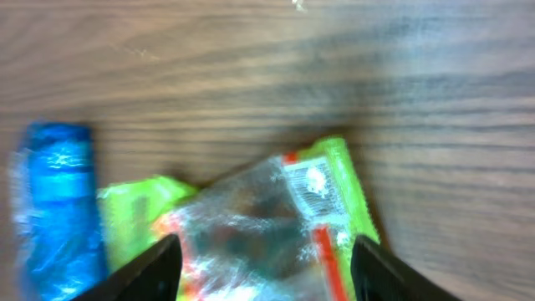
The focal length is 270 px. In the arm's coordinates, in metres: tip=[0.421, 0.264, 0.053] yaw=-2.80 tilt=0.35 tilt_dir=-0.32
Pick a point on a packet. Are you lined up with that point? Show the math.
Packet: pixel (268, 227)
Spot straight below the gripper: (287, 204)
Offset right in the picture ≈ -0.010 m
Offset up in the picture ≈ -0.014 m
Picture right, in the arm's axes = (cos(yaw), sin(yaw)) = (cos(-2.80), sin(-2.80)) = (-0.942, -0.335)
Picture up, in the arm's axes = (-sin(yaw), cos(yaw)) = (0.335, -0.942)
Move = offset right · picture right + offset up · picture up = -0.010 · (-0.942, -0.335) + (-0.014) · (0.335, -0.942) = (0.005, 0.017) m
New position = tip + move = (0.421, 0.264) + (0.005, 0.017) = (0.426, 0.281) m
Distance to move = √(0.005² + 0.017²) = 0.018 m
Lined up (within 0.02 m)? 0.018 < 0.02, so yes
